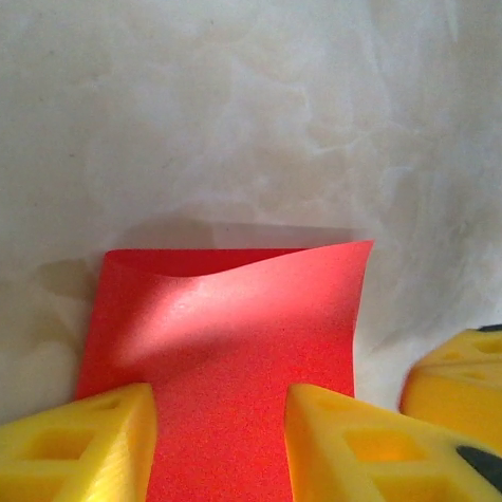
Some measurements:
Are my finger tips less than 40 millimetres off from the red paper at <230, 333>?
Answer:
yep
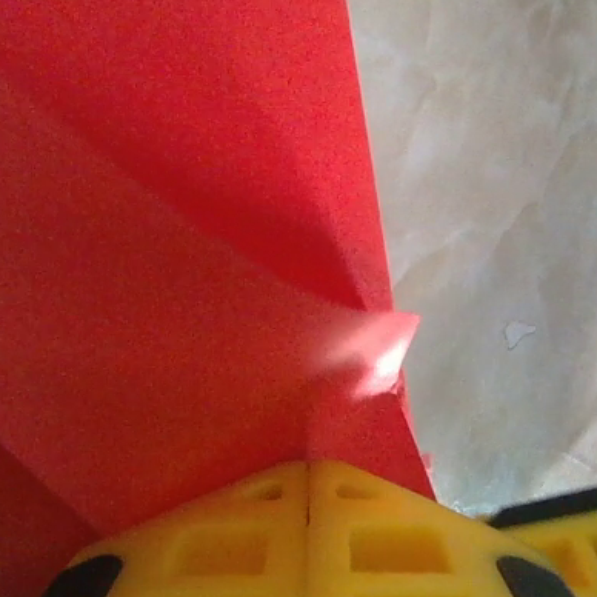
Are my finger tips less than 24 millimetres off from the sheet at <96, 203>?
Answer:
nope
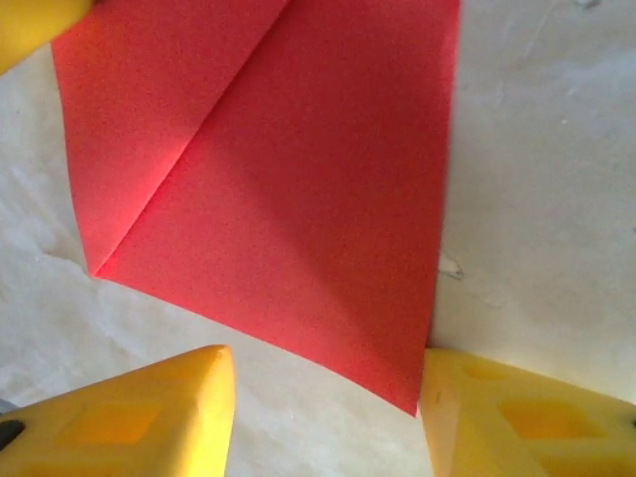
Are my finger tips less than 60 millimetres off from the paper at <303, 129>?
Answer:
yep
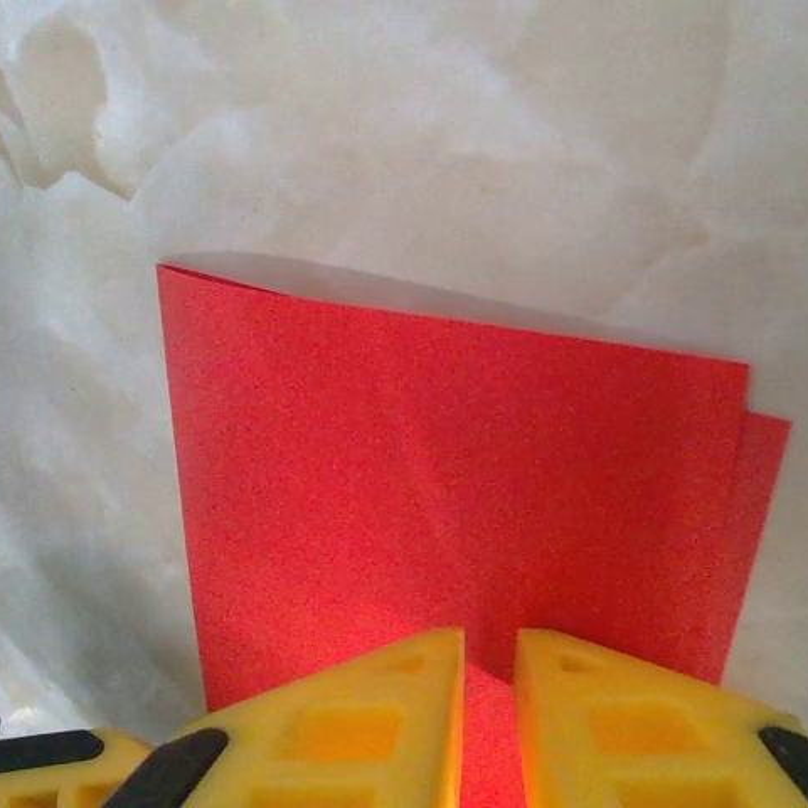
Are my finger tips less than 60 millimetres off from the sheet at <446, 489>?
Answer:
yep
